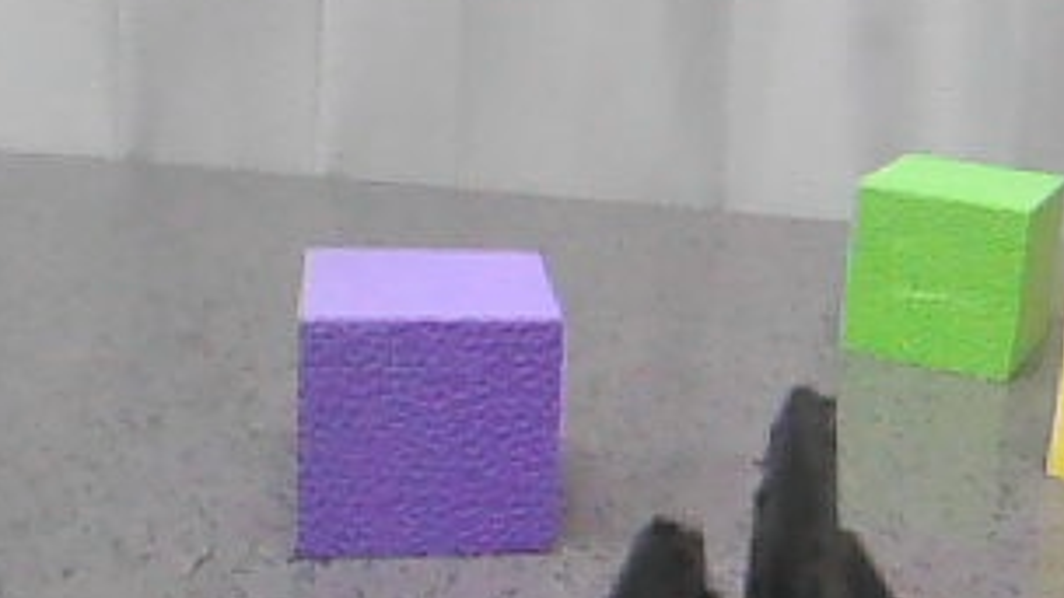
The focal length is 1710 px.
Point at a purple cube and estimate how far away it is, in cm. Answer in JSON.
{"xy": [432, 358], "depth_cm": 39.4}
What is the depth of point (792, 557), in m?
0.113
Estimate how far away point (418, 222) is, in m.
0.707
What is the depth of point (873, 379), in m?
0.561
